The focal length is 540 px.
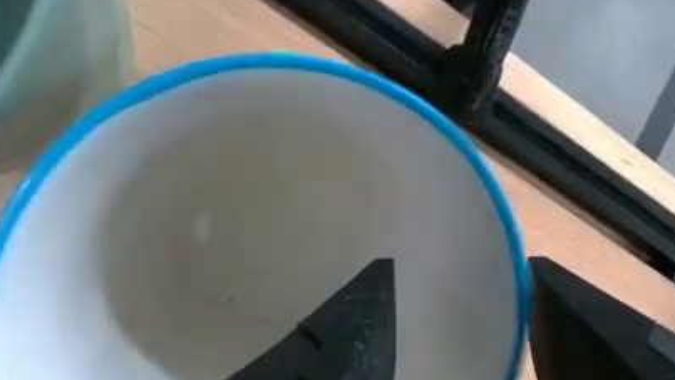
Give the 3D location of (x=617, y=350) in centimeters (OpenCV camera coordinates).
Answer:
(3.6, 2.1, 6.5)

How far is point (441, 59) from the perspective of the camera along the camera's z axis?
8.72 inches

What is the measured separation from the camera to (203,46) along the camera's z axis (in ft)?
0.61

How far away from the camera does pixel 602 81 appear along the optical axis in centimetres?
117.8

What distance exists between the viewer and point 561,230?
0.21 metres

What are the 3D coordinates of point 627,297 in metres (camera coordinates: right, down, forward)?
(0.123, 0.046, 0.215)

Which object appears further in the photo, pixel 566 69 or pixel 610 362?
pixel 566 69

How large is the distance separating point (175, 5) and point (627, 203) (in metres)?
0.21

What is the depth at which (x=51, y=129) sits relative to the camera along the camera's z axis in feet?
0.40

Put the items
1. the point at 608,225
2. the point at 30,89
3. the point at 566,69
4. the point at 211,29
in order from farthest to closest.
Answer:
the point at 566,69
the point at 608,225
the point at 211,29
the point at 30,89

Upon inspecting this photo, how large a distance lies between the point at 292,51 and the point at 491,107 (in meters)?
0.09

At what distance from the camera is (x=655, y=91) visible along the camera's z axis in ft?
3.95

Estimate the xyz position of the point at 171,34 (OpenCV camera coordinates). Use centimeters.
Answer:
(-5.3, -5.0, 18.4)

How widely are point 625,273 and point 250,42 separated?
17.4 centimetres

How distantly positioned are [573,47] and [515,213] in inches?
43.93

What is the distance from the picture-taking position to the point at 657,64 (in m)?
1.20

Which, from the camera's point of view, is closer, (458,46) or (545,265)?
(545,265)

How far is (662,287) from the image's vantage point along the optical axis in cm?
21.8

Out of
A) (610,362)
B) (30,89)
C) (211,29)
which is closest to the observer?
(610,362)

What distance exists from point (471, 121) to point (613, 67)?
3.797 feet

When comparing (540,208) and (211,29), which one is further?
(540,208)

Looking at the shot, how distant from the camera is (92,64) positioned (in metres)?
0.12
